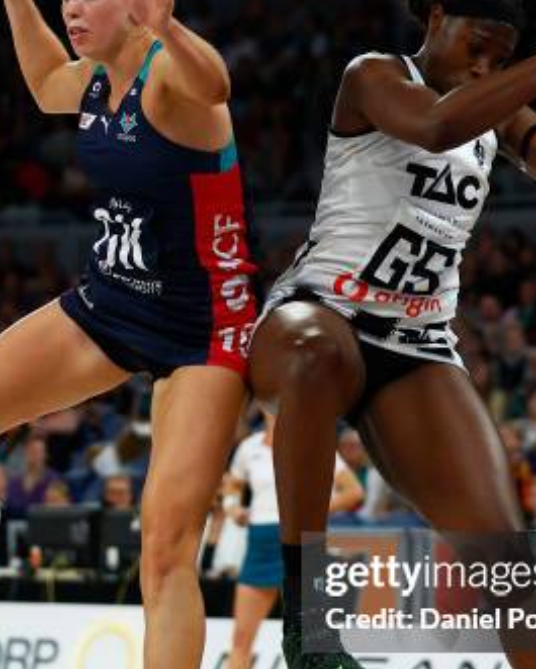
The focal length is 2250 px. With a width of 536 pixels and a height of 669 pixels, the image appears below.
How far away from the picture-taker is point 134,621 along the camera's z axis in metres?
15.2

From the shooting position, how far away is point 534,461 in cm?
1559

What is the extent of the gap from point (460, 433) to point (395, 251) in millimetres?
582

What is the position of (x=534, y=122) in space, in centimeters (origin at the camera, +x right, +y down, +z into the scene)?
(75, -59, 629)

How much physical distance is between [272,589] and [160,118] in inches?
288

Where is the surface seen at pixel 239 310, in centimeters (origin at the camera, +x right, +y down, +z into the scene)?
(-8, -7, 652)

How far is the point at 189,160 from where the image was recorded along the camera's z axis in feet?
21.0

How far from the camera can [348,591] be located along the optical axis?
13033 millimetres

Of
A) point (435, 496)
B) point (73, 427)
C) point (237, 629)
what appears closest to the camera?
point (435, 496)

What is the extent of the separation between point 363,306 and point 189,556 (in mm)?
950

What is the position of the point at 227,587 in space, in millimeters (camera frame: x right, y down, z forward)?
(-277, 1732, 15364)

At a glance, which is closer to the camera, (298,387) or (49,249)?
(298,387)

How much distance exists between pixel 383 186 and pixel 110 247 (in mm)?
912

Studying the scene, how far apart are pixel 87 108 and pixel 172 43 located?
79cm

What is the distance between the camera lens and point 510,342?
60.2 ft

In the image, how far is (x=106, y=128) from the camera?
21.2ft

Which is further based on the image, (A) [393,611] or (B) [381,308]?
(A) [393,611]

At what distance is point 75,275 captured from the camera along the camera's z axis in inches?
911

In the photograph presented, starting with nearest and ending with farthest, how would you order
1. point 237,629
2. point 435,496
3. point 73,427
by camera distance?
1. point 435,496
2. point 237,629
3. point 73,427

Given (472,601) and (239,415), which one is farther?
(472,601)

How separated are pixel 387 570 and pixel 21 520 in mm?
4147

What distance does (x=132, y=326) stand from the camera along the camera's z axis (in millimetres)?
6449

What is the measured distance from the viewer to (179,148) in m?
6.39
